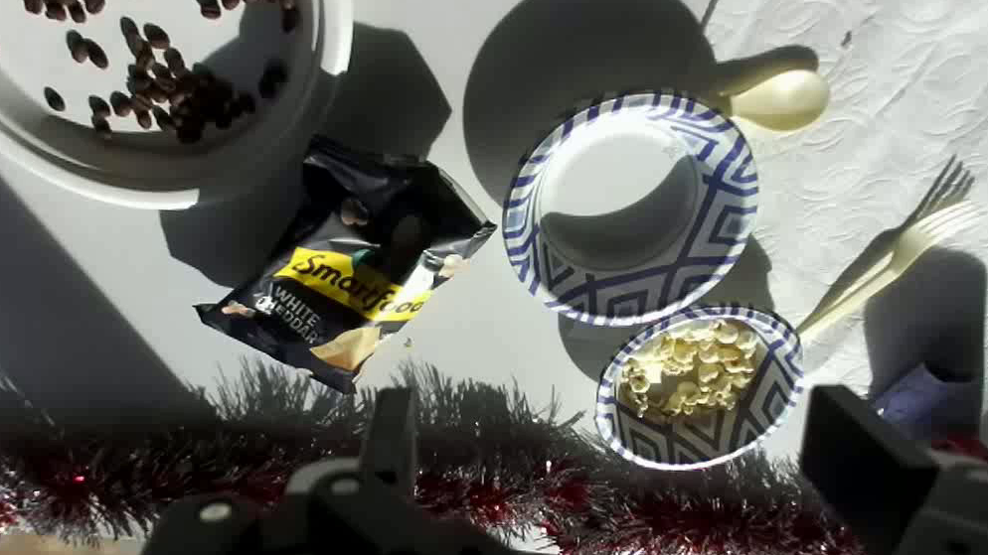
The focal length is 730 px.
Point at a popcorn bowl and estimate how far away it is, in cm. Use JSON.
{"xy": [690, 441], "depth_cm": 54.3}
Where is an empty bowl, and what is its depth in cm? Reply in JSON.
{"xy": [629, 202], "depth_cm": 45.7}
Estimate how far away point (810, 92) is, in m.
0.423
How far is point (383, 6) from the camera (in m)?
0.395
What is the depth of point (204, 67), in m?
0.411
